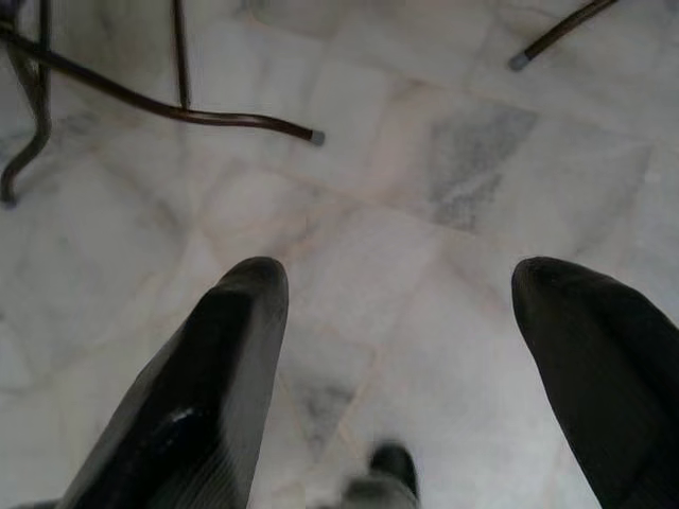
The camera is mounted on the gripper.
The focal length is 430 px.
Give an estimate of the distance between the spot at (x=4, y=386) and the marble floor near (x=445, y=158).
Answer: The distance is about 899 mm.
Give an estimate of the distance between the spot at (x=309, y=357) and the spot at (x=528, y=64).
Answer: The distance is about 665 mm.
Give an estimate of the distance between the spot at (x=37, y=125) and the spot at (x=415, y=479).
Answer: The distance is about 817 mm.
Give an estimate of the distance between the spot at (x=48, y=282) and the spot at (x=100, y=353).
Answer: The distance is about 184 mm.
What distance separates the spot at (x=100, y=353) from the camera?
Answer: Looks like 772 mm.
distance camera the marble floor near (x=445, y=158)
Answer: Approximately 742 mm.
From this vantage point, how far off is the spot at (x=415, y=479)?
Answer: Approximately 613 mm.
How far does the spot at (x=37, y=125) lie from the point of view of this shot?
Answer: 705 mm, roughly.
